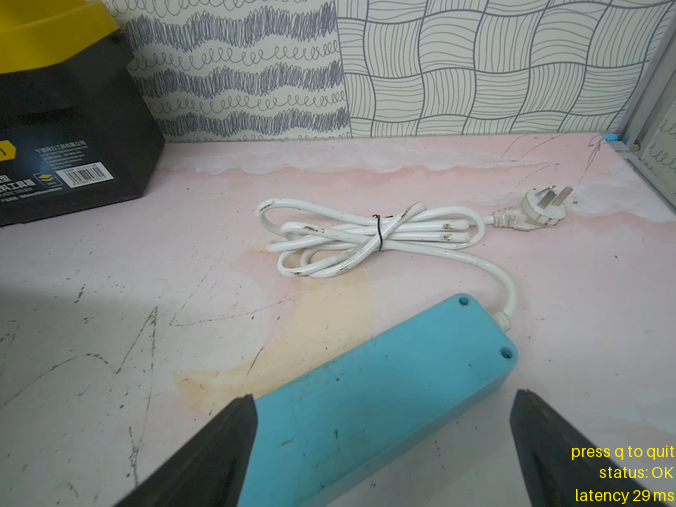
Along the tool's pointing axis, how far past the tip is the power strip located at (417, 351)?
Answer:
0.055m
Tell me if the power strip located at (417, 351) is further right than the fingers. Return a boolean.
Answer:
true
